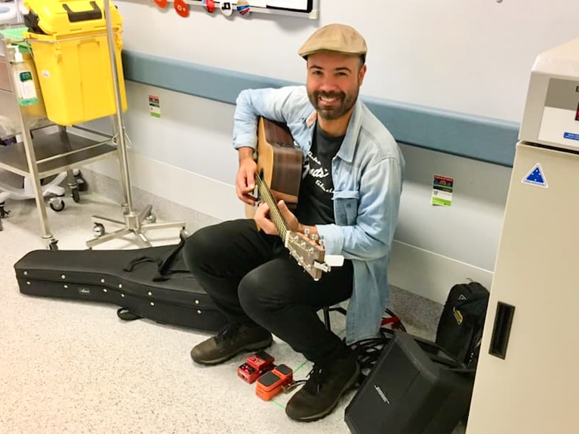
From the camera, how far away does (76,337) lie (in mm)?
2138

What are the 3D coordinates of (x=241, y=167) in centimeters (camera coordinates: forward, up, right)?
(200, 18, -17)

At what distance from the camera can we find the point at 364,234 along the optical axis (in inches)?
65.7

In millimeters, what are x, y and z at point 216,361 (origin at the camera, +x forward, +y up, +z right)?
(1994, -520, -262)

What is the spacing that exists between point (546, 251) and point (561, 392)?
0.99 feet

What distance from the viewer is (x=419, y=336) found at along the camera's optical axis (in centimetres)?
215

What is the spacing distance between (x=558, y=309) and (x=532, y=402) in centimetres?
23

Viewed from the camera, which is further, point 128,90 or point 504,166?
point 128,90

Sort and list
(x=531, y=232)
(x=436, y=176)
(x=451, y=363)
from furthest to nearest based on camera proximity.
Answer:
(x=436, y=176) → (x=451, y=363) → (x=531, y=232)

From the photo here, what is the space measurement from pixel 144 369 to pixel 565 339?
1427 mm

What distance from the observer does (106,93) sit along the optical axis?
2553 millimetres

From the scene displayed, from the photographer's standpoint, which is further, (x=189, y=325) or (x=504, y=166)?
(x=189, y=325)

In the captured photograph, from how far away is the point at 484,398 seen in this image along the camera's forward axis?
1.20m

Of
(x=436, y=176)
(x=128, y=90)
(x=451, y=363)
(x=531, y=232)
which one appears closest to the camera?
(x=531, y=232)

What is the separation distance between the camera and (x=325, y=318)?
2.04m

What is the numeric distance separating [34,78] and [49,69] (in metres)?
0.12

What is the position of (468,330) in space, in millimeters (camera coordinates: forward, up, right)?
(1772, -366, 574)

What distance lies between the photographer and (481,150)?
1.75 meters

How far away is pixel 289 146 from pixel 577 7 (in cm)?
93

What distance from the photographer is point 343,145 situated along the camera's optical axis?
1718 millimetres

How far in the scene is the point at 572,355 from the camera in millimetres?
1067

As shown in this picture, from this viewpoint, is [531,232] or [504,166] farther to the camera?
[504,166]

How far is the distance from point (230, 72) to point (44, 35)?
30.2 inches
